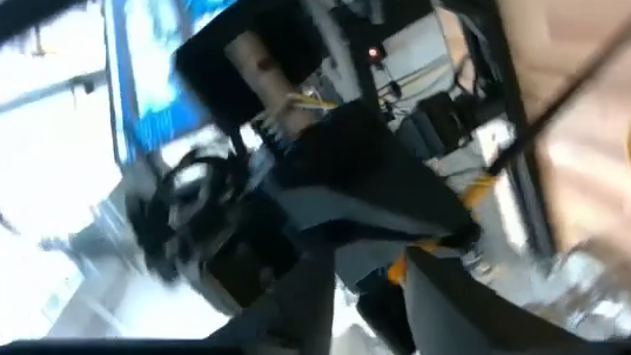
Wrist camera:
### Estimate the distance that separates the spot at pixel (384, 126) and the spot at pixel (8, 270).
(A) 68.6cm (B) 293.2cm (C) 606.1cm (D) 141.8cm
B

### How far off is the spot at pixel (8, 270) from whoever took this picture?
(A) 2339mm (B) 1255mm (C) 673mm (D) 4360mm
A

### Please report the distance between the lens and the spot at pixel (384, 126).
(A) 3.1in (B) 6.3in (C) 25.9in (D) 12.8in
B

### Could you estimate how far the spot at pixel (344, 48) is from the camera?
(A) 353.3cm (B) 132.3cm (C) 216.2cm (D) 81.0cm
D

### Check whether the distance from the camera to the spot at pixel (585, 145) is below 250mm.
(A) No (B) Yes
A

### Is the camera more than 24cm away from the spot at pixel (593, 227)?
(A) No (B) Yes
B

